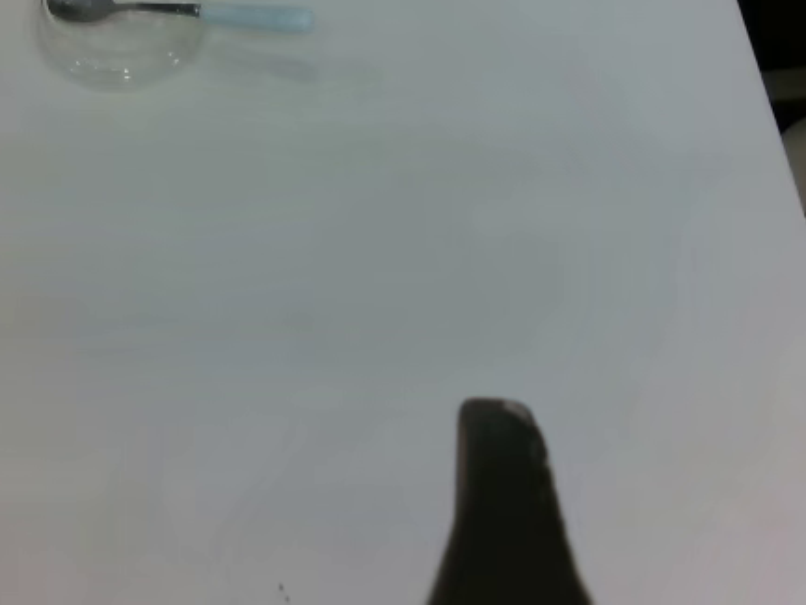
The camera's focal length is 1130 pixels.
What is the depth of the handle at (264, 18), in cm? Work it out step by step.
True span ≈ 5.7 cm
Endpoints: (199, 16), (311, 20)
Span in the image = √((311 - 199)² + (20 - 16)²) = 112 px
Distance from the camera = focal length · true span / span in the image = 1130 · 5.7 / 112 = 57.5 cm
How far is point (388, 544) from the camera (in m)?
0.446
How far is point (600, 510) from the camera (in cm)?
45.4
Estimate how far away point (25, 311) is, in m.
0.491
